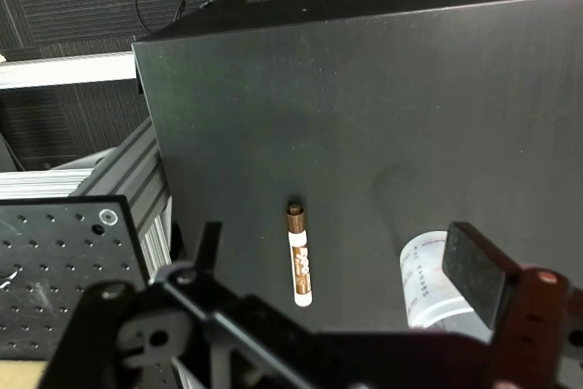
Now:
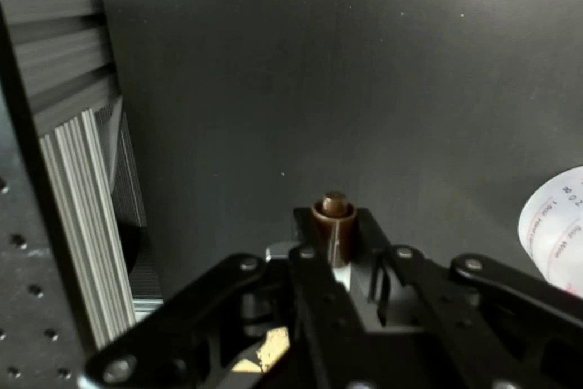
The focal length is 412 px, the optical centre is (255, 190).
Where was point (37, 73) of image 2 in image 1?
[138, 218]
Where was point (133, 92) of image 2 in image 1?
[176, 196]
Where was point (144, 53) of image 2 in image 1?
[181, 178]
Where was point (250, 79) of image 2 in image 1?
[238, 188]
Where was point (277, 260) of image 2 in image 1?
on the gripper
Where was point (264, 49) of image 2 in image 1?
[244, 175]
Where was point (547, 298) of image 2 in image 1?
on the gripper
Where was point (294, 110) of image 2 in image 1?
[264, 203]
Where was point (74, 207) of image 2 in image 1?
[153, 269]
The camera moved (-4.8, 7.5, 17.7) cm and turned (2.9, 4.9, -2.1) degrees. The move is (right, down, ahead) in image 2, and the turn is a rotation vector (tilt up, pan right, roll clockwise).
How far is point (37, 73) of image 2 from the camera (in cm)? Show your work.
Match in image 1: (138, 218)
Lens distortion: small
Corrected for the turn = (138, 218) rotated by (-2.9, -4.9, 2.1) degrees = (97, 235)
Parallax in y = 235 - 73 = 162 px
Pixels from centre = 235 - 190 = 45 px
Depth = (focal length × move down - pixels from centre × move ahead) / parallax = (412 × 7.5 - 45 × 17.7) / 162 = (3090 - 796.5) / 162 = 2293.5 / 162 = 14.2 cm
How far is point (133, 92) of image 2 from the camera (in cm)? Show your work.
Match in image 1: (176, 196)
Lens distortion: small
Corrected for the turn = (176, 196) rotated by (-2.9, -4.9, 2.1) degrees = (138, 214)
Parallax in y = 214 - 92 = 122 px
Pixels from centre = 214 - 190 = 24 px
Depth = (focal length × move down - pixels from centre × move ahead) / parallax = (412 × 7.5 - 24 × 17.7) / 122 = (3090 - 424.8) / 122 = 2665.2 / 122 = 21.8 cm
